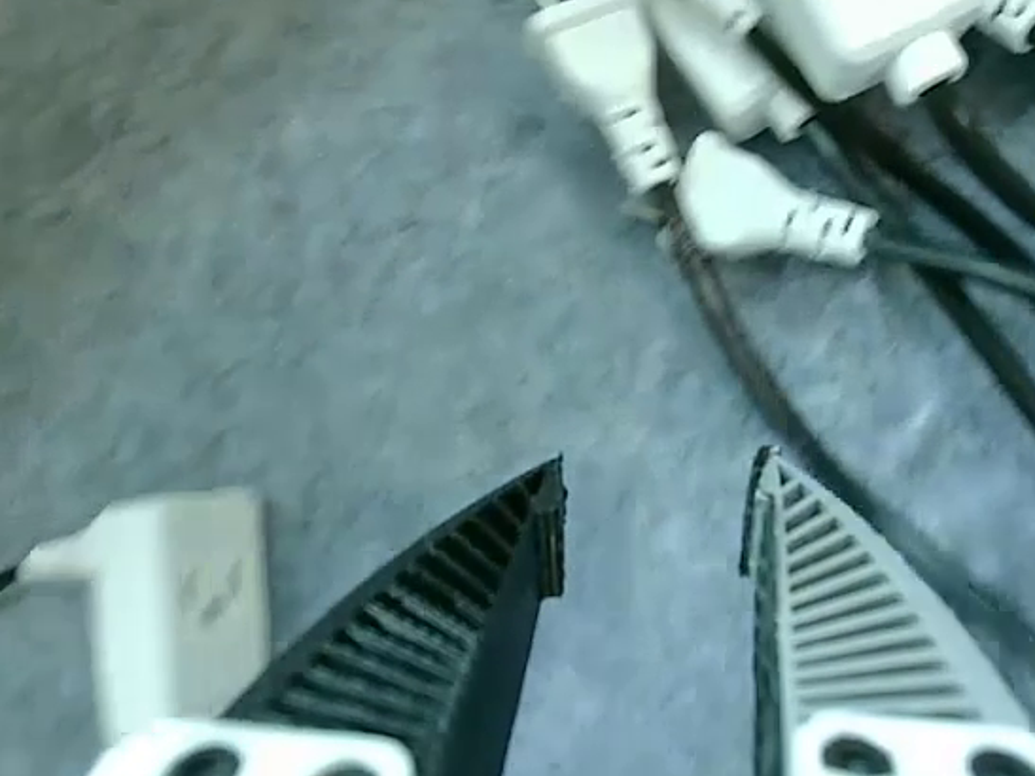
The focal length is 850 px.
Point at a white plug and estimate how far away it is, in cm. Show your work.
Pixel: (742, 209)
Opposite edges: (681, 177), (857, 264)
Size in the image = √((857 - 681)² + (264 - 177)²) = 196 px
Real size ≈ 4.0 cm
Depth = focal length · real size / size in the image = 850 · 4.0 / 196 = 17.3 cm
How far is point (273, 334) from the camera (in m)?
0.231
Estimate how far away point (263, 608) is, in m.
0.210
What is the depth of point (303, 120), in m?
0.235
